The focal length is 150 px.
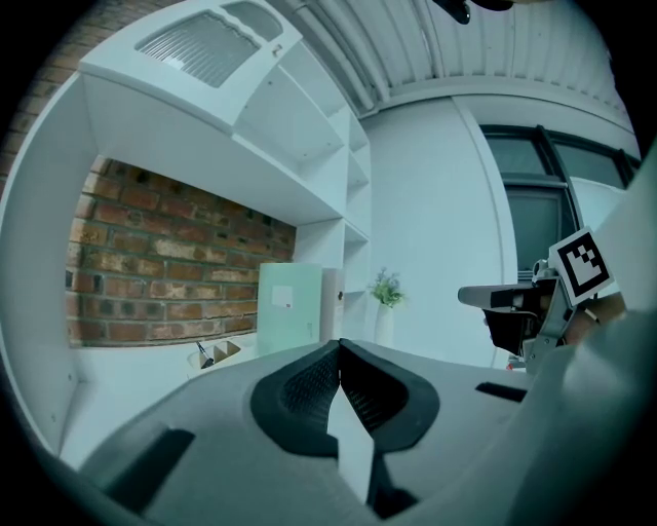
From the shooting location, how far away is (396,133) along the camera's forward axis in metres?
1.045

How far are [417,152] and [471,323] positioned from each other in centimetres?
122.5

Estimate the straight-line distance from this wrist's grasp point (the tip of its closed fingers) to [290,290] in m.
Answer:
0.334

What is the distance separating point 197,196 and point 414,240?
1081 mm

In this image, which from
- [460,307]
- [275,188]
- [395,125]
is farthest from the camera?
[395,125]

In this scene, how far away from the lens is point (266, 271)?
476mm

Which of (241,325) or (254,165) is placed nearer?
(254,165)

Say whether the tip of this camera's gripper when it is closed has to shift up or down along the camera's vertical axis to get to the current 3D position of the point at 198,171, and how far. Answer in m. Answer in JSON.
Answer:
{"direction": "up", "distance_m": 0.265}

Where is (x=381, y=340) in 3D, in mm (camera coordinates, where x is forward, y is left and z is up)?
(522, -176, -282)

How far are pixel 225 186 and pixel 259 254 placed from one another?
11.57 inches

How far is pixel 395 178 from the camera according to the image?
1.014m

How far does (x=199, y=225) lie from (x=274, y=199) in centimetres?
25.3

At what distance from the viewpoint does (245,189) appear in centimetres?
35.9

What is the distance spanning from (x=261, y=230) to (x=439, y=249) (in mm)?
967

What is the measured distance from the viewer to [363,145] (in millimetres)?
834

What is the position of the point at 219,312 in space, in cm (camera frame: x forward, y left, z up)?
(43.9, 37.8, -16.5)

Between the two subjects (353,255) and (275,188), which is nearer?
(275,188)

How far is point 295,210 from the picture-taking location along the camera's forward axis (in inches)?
19.27

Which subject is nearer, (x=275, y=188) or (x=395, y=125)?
(x=275, y=188)

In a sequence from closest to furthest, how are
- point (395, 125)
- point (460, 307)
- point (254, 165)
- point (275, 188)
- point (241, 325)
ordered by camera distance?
point (254, 165)
point (275, 188)
point (241, 325)
point (460, 307)
point (395, 125)

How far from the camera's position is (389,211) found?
101.2cm

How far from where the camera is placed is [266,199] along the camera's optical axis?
422mm

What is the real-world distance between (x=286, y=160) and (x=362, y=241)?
51.9cm

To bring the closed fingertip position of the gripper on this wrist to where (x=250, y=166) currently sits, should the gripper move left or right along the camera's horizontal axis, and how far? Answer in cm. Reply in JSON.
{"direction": "left", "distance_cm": 17.9}

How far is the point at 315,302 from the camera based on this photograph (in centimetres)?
37.7

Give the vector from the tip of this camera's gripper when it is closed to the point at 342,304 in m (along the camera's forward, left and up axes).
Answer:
(0.365, -0.021, -0.075)

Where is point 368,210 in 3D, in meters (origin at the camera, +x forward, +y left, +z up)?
(0.782, -0.184, 0.280)
